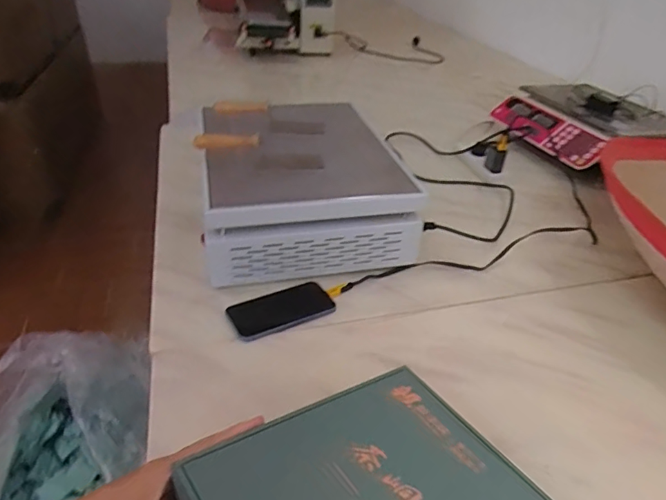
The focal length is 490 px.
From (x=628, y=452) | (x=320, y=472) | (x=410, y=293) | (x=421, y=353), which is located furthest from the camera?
(x=410, y=293)

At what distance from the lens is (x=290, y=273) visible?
72.1cm

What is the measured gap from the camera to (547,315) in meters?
0.700

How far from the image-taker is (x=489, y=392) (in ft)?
1.924

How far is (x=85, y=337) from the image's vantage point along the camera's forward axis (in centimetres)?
96.3

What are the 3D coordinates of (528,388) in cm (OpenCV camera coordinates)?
(23.7, 16.8, 59.1)

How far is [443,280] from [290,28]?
1.336m

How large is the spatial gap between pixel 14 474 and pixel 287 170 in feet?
2.529

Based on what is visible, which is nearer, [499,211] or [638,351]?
[638,351]

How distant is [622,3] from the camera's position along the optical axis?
1576mm

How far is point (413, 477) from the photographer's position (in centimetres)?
37.3

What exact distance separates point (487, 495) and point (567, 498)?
17.6cm

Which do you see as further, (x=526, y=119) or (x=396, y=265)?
(x=526, y=119)

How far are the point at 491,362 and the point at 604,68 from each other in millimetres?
1412

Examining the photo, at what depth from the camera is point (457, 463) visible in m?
0.394

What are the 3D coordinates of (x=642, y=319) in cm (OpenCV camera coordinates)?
(44.4, 9.9, 69.9)

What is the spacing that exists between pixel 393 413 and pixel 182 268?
1.367 feet

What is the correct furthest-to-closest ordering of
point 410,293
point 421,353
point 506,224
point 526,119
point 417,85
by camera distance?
point 417,85 > point 526,119 > point 506,224 > point 410,293 > point 421,353

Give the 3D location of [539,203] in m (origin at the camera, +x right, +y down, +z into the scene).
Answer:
(0.406, -0.092, 0.958)

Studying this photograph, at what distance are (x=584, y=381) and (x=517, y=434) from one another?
0.122 meters

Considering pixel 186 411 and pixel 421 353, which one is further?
pixel 421 353

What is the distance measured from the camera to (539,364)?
619 mm

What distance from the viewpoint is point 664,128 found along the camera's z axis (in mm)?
1110
